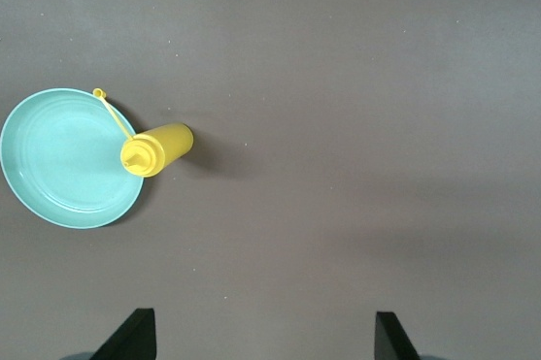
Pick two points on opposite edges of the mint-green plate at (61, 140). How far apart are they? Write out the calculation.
Physical span ~ 19.8 cm
Edges: (38, 93), (94, 228)
Span in pixels = sqrt((94 - 38)**2 + (228 - 93)**2) = 146 px
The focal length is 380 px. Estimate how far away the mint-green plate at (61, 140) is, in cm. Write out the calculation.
Distance from the camera = focal length * physical span / span in pixels = 380 * 19.8 / 146 = 51.5 cm
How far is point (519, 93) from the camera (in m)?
0.53
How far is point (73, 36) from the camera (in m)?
0.50
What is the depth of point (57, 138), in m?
0.53
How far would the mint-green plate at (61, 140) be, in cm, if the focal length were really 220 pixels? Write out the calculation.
Distance from the camera = focal length * physical span / span in pixels = 220 * 19.8 / 146 = 29.8 cm
